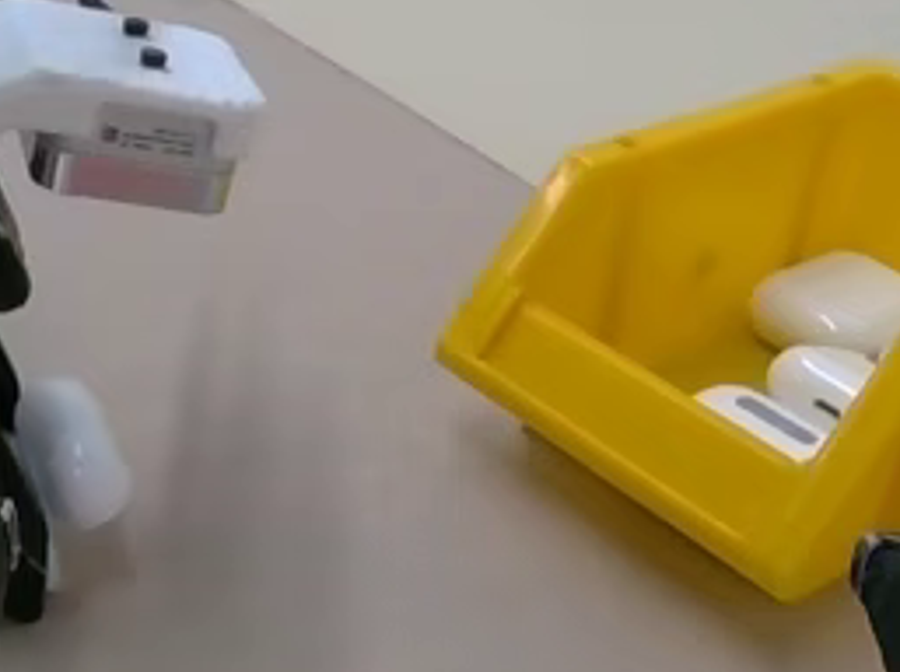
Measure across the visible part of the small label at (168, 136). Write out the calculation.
Physical size ≈ 2.3 cm
Edge pixels: (96, 125), (213, 144)
Size in pixels = √((213 - 96)² + (144 - 125)²) = 119 px
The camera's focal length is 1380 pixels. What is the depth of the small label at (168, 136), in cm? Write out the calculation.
Depth = focal length · physical size / size in pixels = 1380 · 2.3 / 119 = 26.7 cm
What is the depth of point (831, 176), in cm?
42.1
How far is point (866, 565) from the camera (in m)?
0.10
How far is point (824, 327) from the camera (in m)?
0.39
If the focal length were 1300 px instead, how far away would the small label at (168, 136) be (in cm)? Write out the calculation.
Depth = focal length · physical size / size in pixels = 1300 · 2.3 / 119 = 25.1 cm
